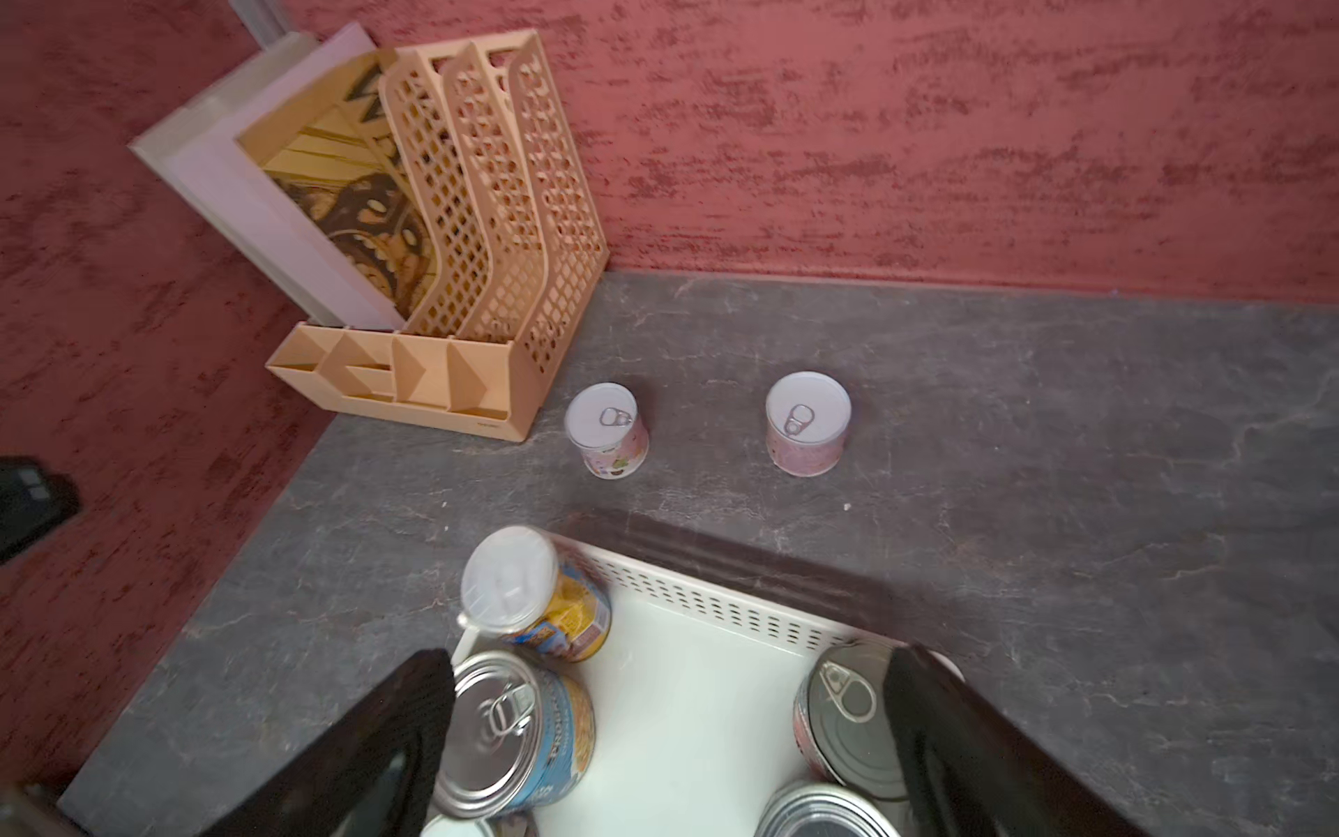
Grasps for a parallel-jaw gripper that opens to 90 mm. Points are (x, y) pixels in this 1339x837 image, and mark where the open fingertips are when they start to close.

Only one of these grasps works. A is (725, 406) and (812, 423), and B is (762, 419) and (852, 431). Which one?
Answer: B

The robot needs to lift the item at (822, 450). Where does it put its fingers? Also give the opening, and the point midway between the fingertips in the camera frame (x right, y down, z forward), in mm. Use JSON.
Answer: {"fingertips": [[759, 421], [854, 432]], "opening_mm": 90, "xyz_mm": [141, 15, 458]}

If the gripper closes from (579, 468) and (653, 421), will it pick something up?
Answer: Yes

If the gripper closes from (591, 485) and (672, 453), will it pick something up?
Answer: No

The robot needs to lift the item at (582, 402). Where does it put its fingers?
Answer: [[571, 453], [646, 412]]

